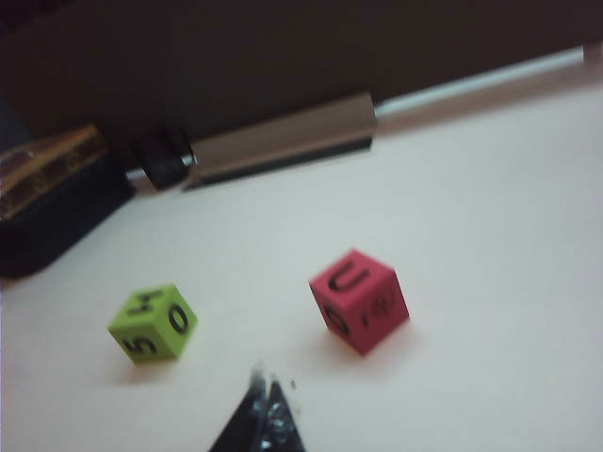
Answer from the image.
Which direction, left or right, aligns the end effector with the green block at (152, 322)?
To center on the green block at (152, 322), the arm must translate left.
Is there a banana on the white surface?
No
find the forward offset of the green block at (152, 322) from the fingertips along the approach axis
Projected onto the approach axis, the distance from the fingertips to the green block at (152, 322) comes to 8.6 inches.
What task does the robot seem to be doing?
Picking up or arranging lettered cubes
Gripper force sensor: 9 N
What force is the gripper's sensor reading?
9 N
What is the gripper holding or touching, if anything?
Nothing
